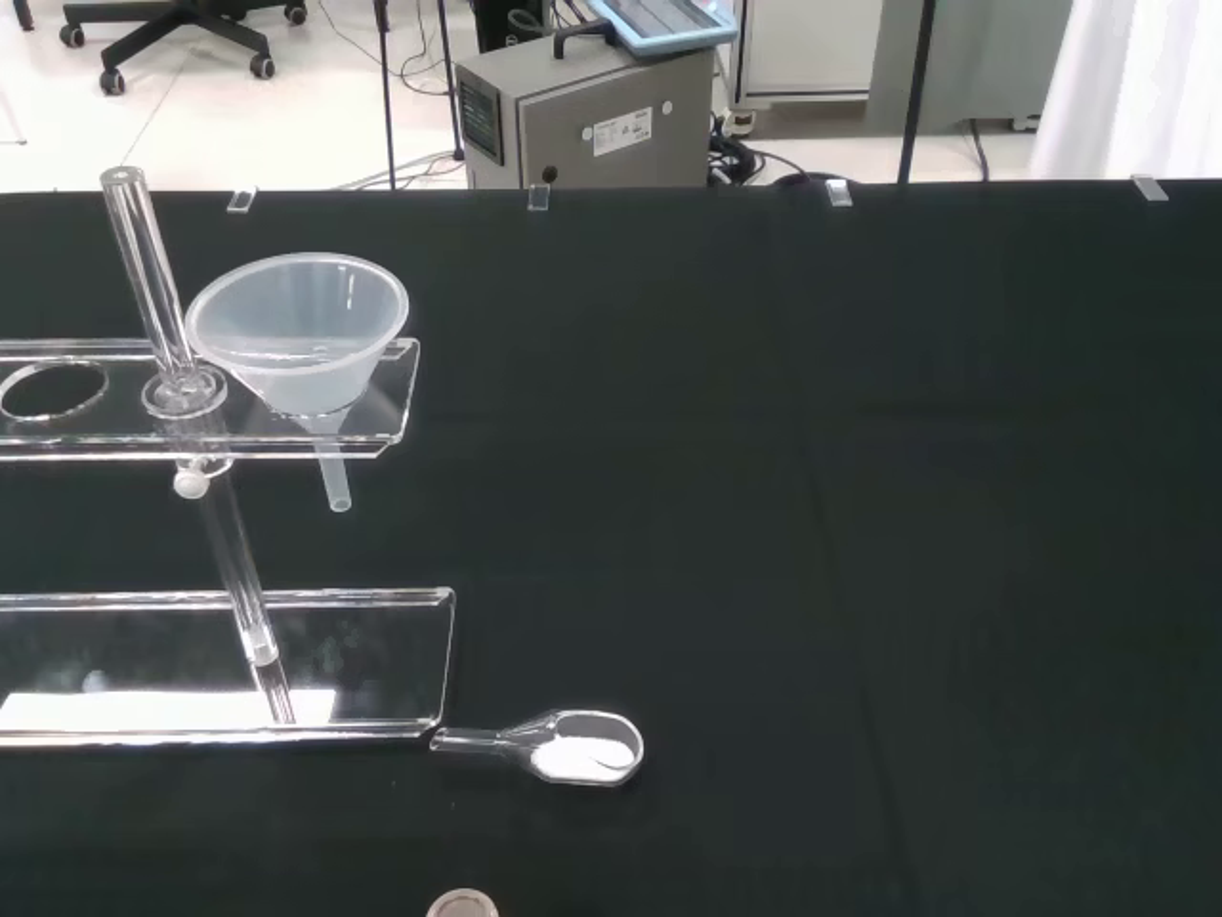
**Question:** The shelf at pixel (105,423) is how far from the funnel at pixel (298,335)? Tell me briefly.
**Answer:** Straight line: 0.09m.

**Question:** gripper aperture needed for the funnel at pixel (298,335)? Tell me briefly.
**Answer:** Approximately 0.08m.

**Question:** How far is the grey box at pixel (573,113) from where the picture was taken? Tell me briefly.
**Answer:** Approximately 1.77m.

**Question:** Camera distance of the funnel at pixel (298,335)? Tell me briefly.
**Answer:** About 0.52m from the camera.

